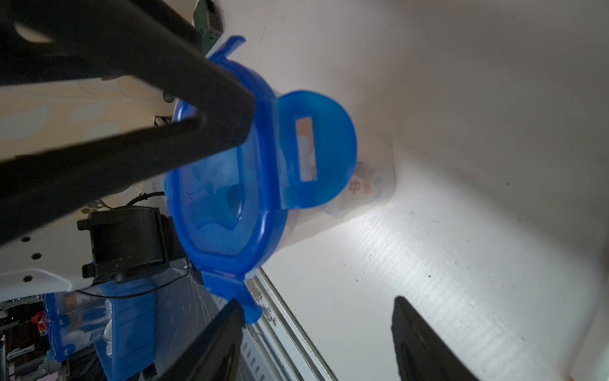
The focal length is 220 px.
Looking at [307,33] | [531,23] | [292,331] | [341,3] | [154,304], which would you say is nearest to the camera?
[531,23]

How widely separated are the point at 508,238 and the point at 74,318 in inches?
32.80

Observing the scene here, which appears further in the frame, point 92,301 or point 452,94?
point 92,301

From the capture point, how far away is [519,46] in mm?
133

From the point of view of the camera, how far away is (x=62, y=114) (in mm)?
432

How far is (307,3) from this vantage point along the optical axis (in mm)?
231

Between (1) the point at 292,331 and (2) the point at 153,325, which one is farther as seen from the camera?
(2) the point at 153,325

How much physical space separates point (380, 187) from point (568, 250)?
0.117 meters

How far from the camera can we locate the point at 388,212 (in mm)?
191

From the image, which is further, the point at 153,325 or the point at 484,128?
the point at 153,325

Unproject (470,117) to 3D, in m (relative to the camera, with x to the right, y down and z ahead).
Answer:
(0.117, -0.048, 0.150)

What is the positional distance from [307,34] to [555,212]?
247 millimetres

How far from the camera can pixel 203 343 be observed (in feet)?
0.237

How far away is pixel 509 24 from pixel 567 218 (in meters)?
0.118

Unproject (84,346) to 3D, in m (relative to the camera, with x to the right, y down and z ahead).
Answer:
(-0.528, 0.349, 0.574)

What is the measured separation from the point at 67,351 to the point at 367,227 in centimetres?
74.9

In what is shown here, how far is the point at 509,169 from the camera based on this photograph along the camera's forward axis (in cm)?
14.0

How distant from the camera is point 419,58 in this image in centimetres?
16.8

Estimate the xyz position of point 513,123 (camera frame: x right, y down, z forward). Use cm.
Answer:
(13.5, -4.1, 13.6)

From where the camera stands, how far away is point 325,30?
8.63 inches

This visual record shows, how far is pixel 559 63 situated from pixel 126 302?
736 millimetres

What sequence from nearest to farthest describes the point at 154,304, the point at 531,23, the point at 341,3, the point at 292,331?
the point at 531,23 → the point at 341,3 → the point at 292,331 → the point at 154,304

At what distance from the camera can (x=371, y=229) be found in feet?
0.661
